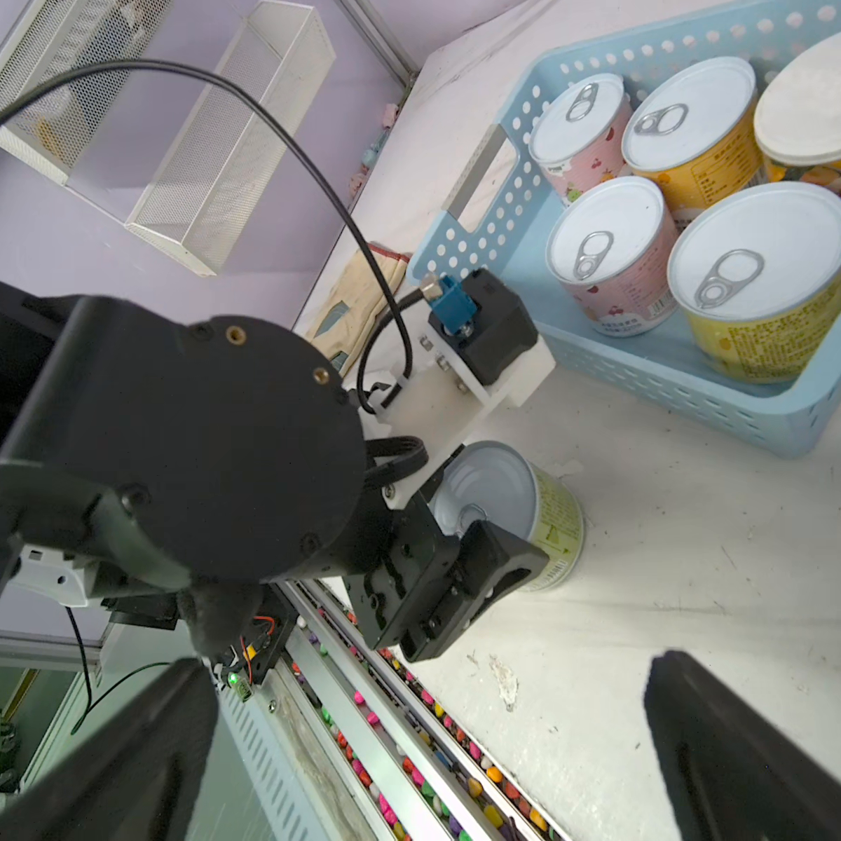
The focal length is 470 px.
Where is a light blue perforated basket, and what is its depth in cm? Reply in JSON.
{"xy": [682, 36], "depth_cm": 30.2}
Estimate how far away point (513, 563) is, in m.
0.20
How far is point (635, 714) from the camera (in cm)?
24.5
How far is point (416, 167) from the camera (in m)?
0.65
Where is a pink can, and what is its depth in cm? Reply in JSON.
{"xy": [612, 237], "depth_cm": 29.4}
